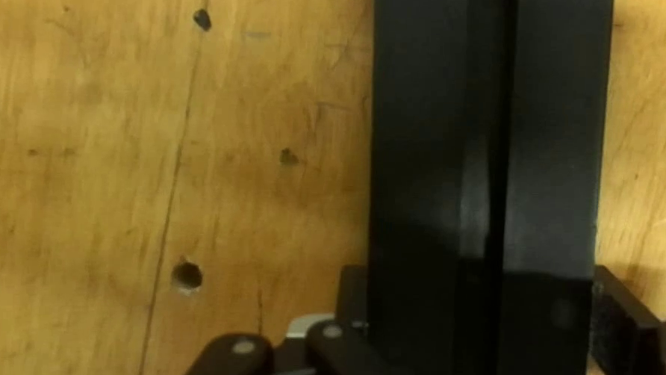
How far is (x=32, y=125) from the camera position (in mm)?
175

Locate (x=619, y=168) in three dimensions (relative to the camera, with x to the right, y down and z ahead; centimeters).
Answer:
(8.6, -0.6, 16.0)

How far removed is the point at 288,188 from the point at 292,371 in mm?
67

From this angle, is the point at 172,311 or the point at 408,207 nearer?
the point at 408,207

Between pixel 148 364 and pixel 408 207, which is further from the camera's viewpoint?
pixel 148 364

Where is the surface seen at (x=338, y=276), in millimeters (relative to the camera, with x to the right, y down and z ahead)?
(2, 27, 169)

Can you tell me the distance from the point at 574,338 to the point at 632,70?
81 millimetres

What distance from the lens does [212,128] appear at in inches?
6.69

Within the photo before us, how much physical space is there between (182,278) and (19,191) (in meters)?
0.056

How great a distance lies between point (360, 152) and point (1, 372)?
0.134m

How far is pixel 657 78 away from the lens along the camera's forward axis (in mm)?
158

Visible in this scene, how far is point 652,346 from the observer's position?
0.115 metres

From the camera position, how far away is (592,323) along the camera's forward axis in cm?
14.5

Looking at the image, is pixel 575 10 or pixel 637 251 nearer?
pixel 575 10

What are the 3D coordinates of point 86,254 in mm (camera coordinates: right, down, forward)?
(-76, 21, 175)

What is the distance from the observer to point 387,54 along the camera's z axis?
14.3 centimetres

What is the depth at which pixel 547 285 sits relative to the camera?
146mm

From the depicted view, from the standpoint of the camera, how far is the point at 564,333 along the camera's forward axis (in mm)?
147

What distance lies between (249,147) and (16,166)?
0.072 meters

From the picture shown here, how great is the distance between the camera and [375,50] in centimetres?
14.3
